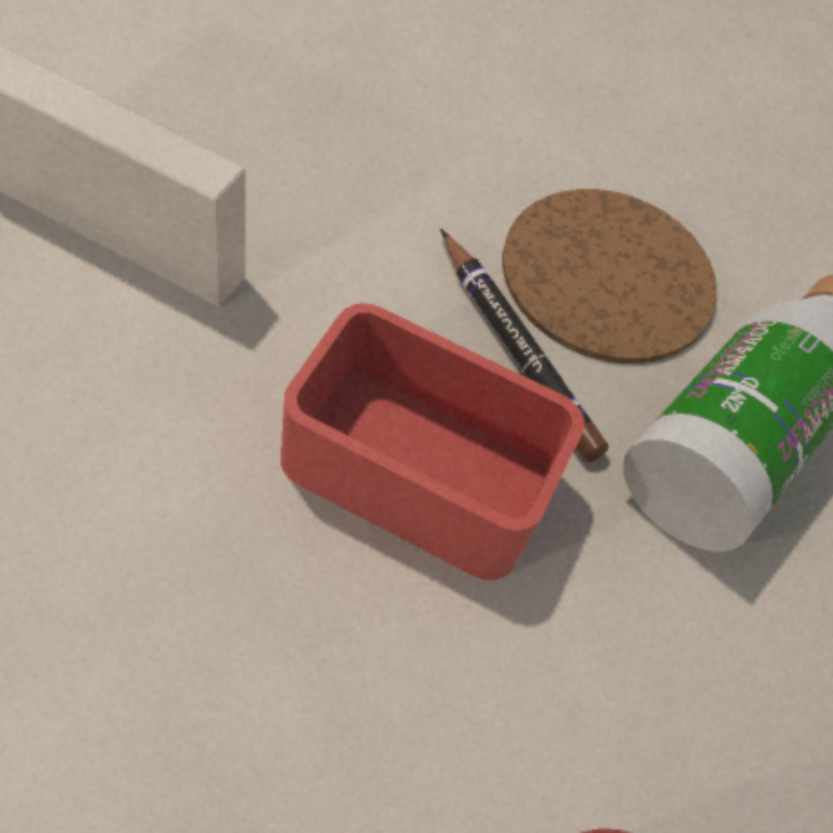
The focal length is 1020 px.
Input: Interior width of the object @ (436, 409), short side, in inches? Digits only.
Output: 2.0
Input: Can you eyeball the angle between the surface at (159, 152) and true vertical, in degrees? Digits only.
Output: 90
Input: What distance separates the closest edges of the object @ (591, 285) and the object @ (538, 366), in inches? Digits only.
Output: 0.3
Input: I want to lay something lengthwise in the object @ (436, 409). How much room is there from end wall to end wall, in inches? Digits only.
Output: 3.4
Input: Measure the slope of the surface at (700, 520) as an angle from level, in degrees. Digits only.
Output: 90
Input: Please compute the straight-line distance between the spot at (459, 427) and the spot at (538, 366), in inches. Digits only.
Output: 1.6
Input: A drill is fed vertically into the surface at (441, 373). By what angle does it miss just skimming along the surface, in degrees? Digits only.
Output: 0
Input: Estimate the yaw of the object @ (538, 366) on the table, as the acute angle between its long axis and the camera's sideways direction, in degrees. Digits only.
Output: 61
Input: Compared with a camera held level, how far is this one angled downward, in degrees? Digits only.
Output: 57
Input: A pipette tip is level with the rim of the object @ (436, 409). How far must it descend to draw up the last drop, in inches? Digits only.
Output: 1.5
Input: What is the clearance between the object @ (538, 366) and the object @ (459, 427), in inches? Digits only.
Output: 0.4
